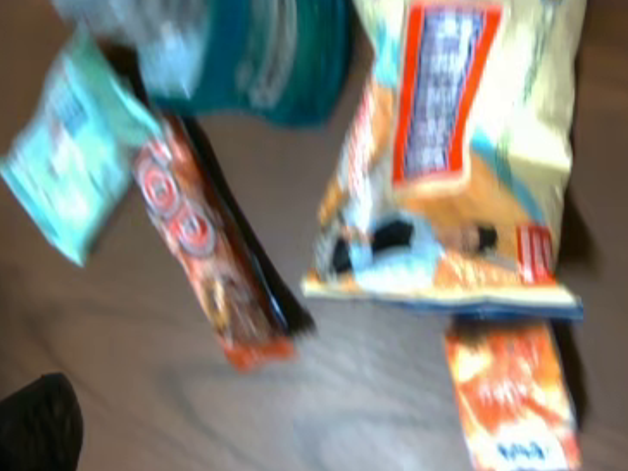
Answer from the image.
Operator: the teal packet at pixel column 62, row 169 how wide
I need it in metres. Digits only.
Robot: 0.070
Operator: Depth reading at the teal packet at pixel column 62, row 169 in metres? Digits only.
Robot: 0.329
